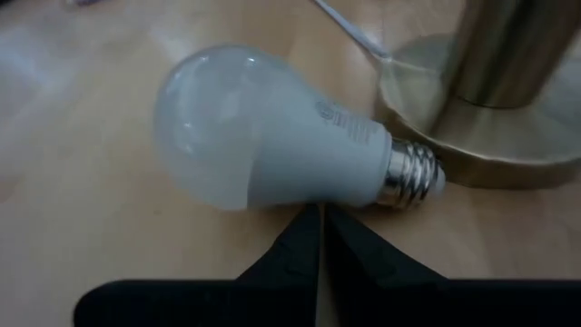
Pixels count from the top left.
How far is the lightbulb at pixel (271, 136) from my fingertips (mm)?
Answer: 39 millimeters
